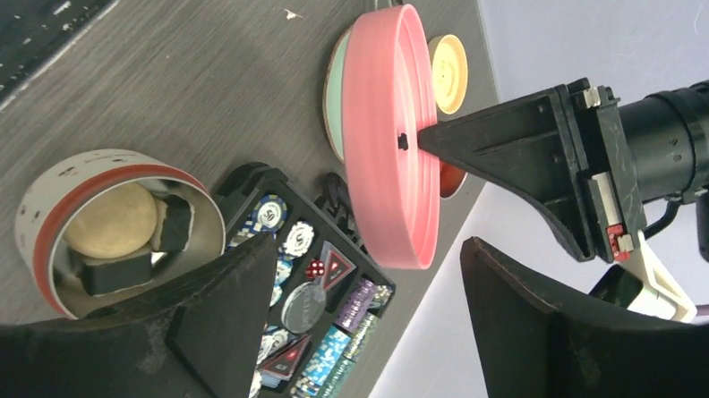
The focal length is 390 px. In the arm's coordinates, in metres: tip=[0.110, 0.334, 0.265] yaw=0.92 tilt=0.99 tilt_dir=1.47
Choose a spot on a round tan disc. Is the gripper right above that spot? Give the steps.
Round tan disc: pixel (112, 218)
Spot straight below the gripper: (108, 138)
Offset right in the picture: about -0.027 m
Offset up in the picture: about -0.041 m
Picture right, in the arm's axes = (cos(yaw), sin(yaw)) = (cos(0.92), sin(0.92)) = (0.606, 0.796)
Picture up, in the arm's axes = (-sin(yaw), cos(yaw)) = (-0.796, 0.606)
Move = offset right * picture right + offset up * picture up = -0.027 * (0.606, 0.796) + (-0.041) * (-0.796, 0.606) = (0.016, -0.046) m
New position = tip + move = (0.110, 0.334) + (0.016, -0.046) = (0.126, 0.288) m
Distance to move = sqrt(0.016^2 + (-0.046)^2) = 0.049 m
Lined up (within 0.02 m)? 0.049 >= 0.02, so no
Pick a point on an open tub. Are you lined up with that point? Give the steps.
Open tub: pixel (37, 206)
Spot straight below the gripper: (108, 138)
Offset right in the picture: about -0.059 m
Offset up in the picture: about -0.023 m
Picture right, in the arm's axes = (cos(yaw), sin(yaw)) = (cos(0.92), sin(0.92)) = (0.606, 0.796)
Picture up, in the arm's axes = (-sin(yaw), cos(yaw)) = (-0.796, 0.606)
Move = offset right * picture right + offset up * picture up = -0.059 * (0.606, 0.796) + (-0.023) * (-0.796, 0.606) = (-0.017, -0.061) m
New position = tip + move = (0.110, 0.334) + (-0.017, -0.061) = (0.093, 0.273) m
Distance to move = sqrt((-0.017)^2 + (-0.061)^2) = 0.063 m
Lined up (within 0.02 m)? 0.063 >= 0.02, so no
